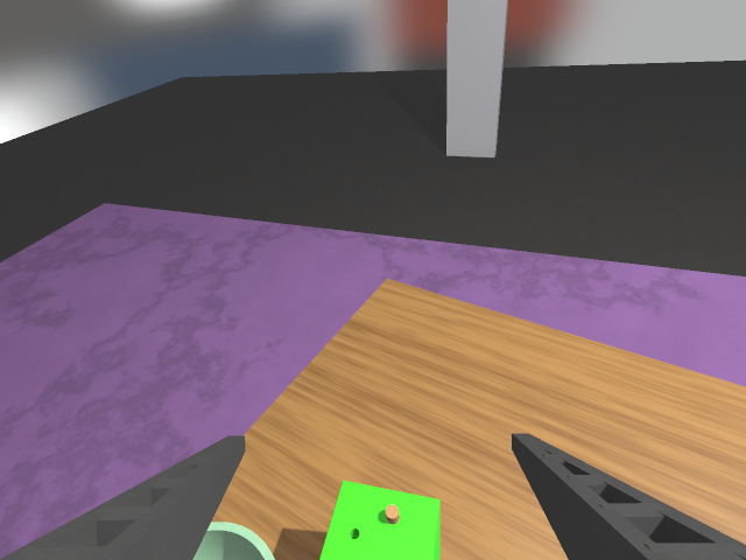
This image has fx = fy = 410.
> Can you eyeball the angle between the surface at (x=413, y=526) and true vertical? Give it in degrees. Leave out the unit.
90
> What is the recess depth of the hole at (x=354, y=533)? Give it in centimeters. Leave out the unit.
0.8
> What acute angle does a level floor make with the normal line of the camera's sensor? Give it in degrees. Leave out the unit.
38
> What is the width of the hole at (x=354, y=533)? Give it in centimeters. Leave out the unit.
0.5
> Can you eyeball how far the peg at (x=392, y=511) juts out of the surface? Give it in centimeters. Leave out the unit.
0.7
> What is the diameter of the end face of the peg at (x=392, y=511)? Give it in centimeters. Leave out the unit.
0.7
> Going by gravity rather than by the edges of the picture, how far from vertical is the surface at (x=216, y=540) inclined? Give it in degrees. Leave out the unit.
4
